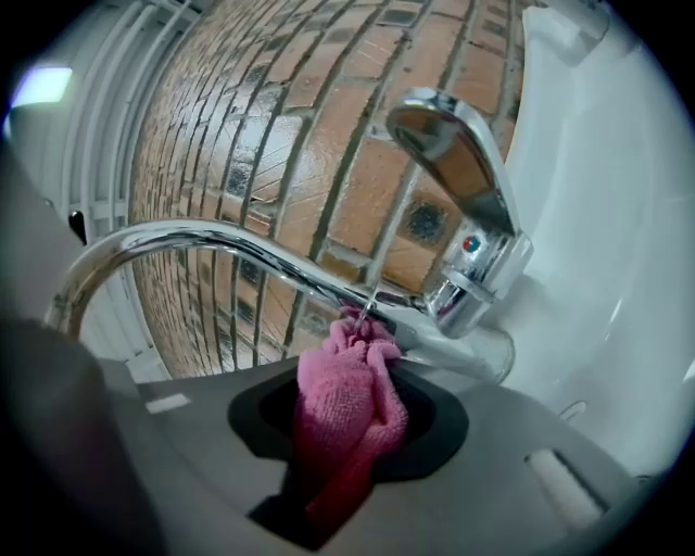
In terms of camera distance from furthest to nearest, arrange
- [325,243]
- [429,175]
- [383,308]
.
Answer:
[325,243] → [429,175] → [383,308]

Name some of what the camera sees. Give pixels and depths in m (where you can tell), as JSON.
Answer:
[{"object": "flat paddle lever", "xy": [452, 163]}, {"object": "cloth", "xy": [346, 397]}, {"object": "faucet", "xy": [251, 248], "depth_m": 0.103}]

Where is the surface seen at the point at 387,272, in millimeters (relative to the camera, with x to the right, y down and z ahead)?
(37, -3, 161)

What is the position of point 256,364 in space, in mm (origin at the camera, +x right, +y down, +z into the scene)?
(-188, 181, 281)

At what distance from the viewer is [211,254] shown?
238 millimetres

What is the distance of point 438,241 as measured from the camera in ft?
0.458

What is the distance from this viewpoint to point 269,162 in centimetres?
16.5

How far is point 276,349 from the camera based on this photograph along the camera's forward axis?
0.803 ft

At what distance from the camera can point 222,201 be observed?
0.202 m

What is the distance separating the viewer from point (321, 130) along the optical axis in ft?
0.458

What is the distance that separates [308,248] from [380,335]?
122 millimetres

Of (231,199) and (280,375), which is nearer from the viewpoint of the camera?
(280,375)

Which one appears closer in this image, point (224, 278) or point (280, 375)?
point (280, 375)

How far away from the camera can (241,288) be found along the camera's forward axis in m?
0.232

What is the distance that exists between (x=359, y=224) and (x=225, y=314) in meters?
0.302

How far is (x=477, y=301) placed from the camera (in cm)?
6.9

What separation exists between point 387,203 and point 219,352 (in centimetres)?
48.5

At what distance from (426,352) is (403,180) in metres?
0.141
